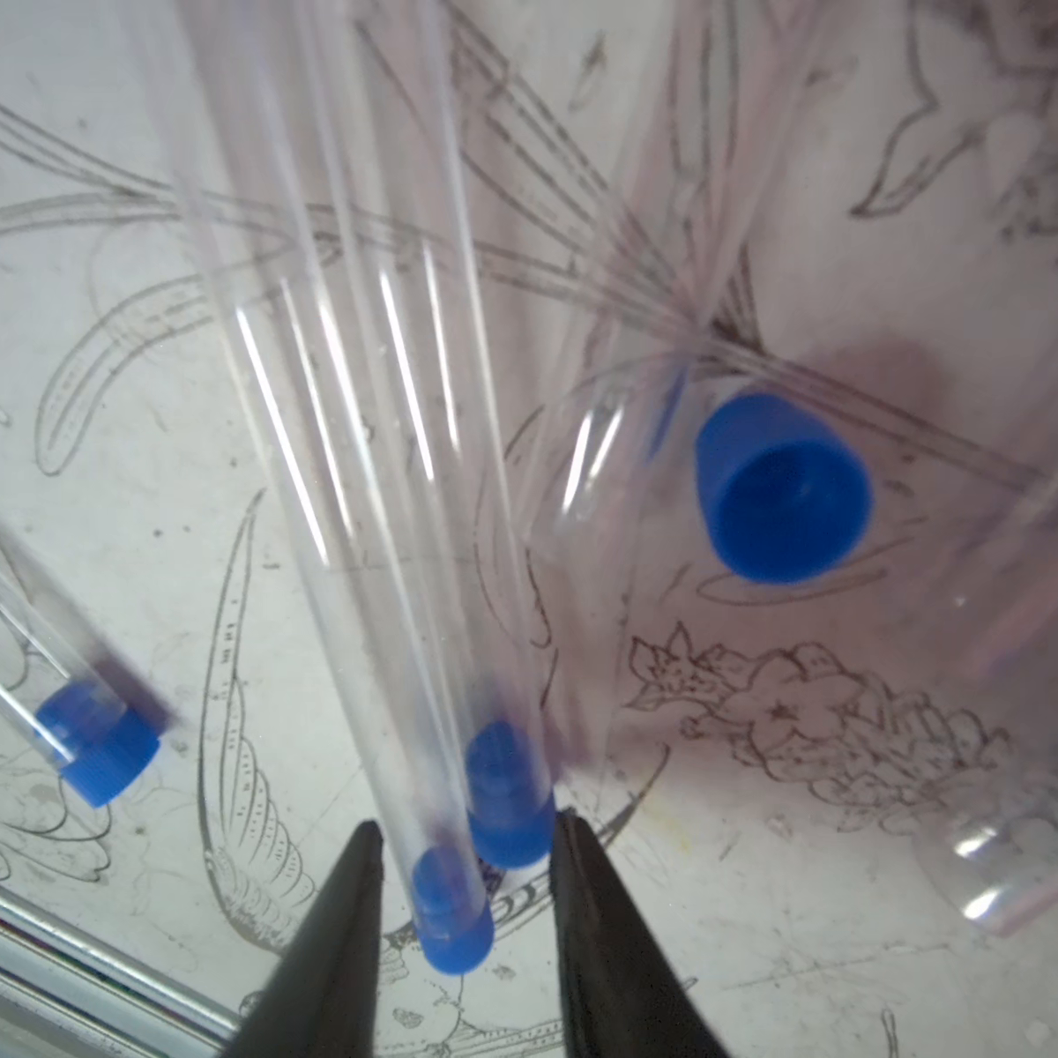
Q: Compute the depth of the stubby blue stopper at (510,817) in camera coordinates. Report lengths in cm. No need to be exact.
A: 10 cm.
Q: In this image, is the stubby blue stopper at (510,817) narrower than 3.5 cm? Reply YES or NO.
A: YES.
